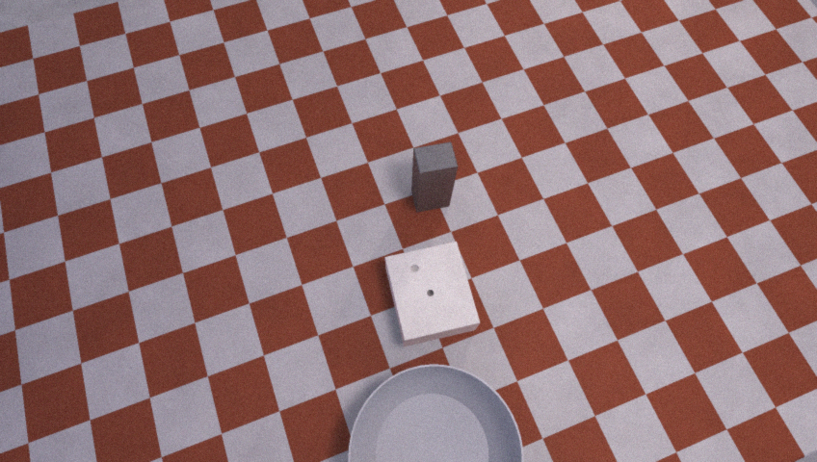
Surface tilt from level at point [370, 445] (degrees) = 60
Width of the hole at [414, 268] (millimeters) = 8
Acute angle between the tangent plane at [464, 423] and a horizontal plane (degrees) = 0
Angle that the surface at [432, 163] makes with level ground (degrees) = 0
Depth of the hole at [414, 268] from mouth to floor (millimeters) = 5
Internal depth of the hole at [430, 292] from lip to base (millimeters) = 13
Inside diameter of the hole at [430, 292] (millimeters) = 7
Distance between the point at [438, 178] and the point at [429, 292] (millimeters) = 115
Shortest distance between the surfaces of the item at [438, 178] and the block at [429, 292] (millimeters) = 55
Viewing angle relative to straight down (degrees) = 22
